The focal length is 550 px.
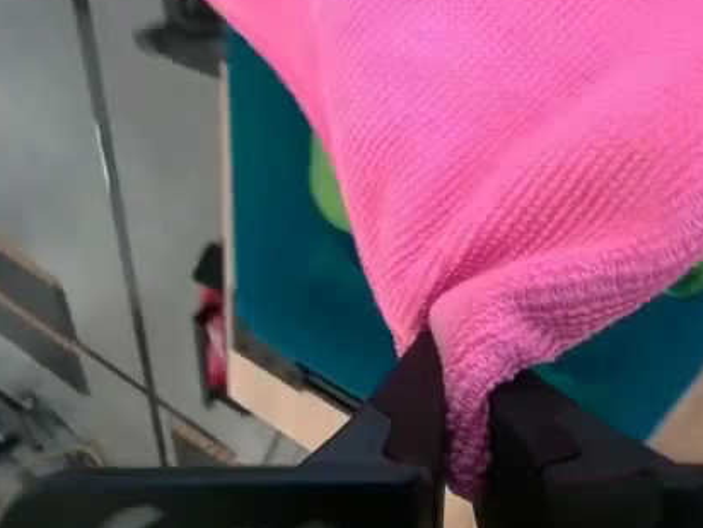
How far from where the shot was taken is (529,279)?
3.53 inches

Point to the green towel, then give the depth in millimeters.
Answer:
[328,204], 263 millimeters

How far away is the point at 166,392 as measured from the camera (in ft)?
9.168

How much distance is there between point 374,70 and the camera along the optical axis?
146 millimetres

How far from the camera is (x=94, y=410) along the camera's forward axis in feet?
11.490

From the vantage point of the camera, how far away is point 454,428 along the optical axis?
0.267 feet

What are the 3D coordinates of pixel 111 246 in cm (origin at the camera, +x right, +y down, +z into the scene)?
(-96.0, -7.0, 230.5)

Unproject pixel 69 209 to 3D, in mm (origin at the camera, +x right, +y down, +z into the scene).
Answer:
(-1144, -223, 2337)

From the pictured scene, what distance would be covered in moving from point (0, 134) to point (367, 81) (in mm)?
2655

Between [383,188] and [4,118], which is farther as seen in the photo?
[4,118]

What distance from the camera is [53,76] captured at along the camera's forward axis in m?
1.913

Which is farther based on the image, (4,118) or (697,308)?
(4,118)

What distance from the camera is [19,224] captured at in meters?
2.702

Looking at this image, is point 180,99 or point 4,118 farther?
point 4,118

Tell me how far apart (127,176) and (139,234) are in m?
0.252

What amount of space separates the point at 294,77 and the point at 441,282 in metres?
0.096

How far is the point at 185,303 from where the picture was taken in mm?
2205

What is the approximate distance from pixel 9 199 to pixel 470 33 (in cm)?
293.6

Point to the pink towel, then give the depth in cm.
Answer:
(468, 357), 8.4 cm
